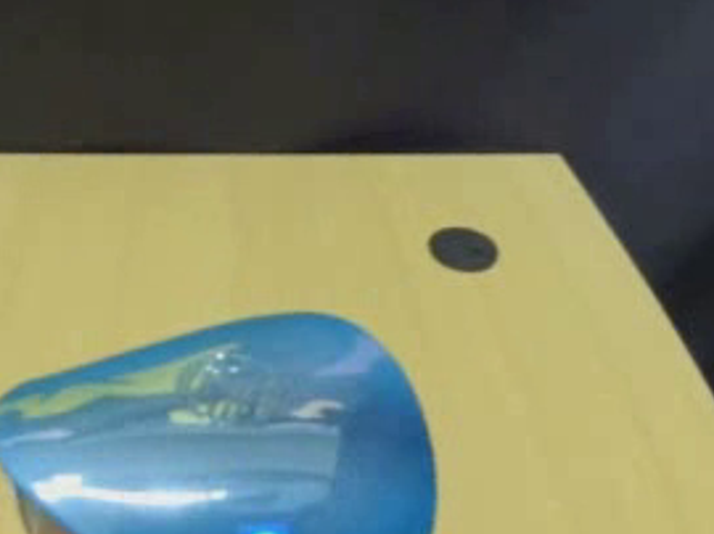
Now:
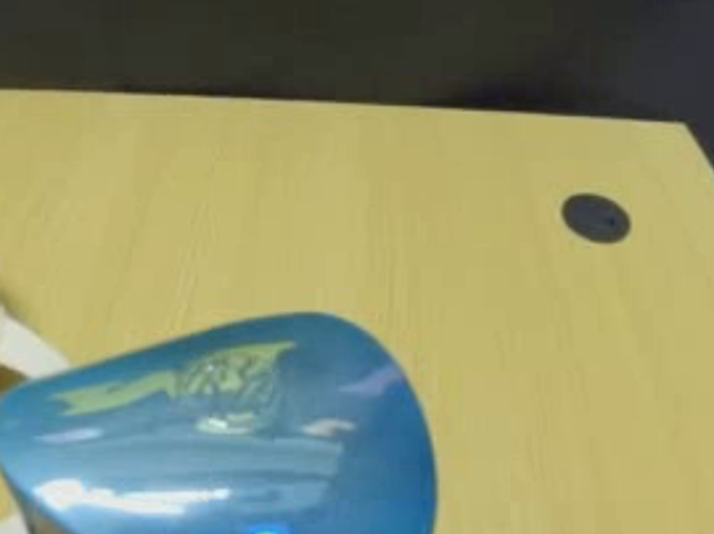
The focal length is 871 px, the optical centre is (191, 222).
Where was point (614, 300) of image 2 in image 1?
[484, 327]
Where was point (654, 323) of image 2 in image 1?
[526, 348]
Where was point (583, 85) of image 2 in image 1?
[449, 125]
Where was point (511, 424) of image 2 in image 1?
hidden
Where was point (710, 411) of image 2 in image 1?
[580, 425]
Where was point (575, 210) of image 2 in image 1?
[442, 243]
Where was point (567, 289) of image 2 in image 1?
[435, 319]
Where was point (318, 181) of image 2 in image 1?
[192, 227]
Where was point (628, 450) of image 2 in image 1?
[495, 466]
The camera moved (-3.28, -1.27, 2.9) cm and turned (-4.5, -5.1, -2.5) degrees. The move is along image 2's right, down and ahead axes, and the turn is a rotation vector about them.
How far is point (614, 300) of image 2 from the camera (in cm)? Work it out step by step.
In image 1: (484, 327)
Lens distortion: too large to triangulate
Estimated depth ~ 52.1 cm
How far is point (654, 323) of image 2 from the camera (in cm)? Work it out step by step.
In image 1: (526, 348)
Lens distortion: too large to triangulate
Estimated depth ~ 49.9 cm
